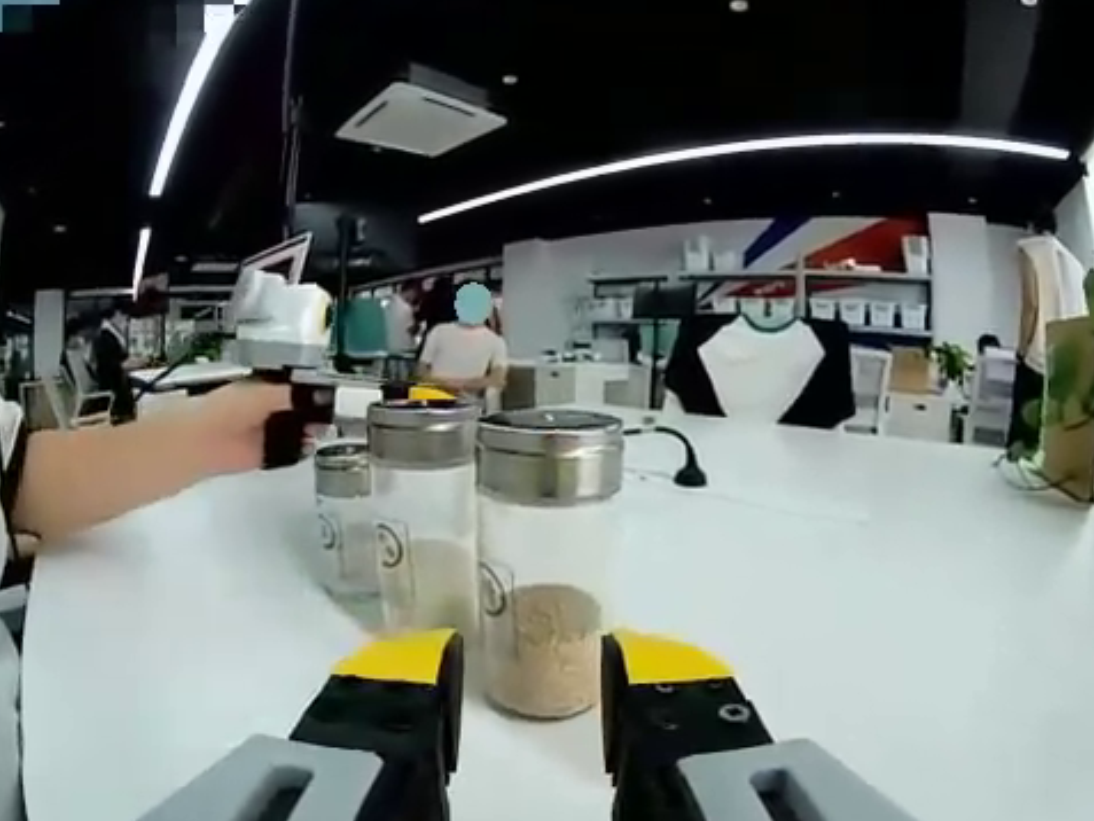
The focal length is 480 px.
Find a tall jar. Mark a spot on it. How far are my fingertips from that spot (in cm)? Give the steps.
Where the fingertips would meet: at (572, 614), depth ≈ 12.8 cm
Tall jar: at (549, 464), depth ≈ 15.8 cm
Forward = object depth - fingertip depth = 15.8 - 12.8 = 3.0 cm
Right of the fingertips ≈ -0.6 cm
Down from the fingertips ≈ -4.0 cm
Distance = √(forward² + right² + down²) = √(3.0² + (-0.6)² + (-4.0)²) = 5.0 cm
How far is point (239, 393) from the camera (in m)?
0.303
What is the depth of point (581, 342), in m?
5.820
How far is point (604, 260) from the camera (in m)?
5.519
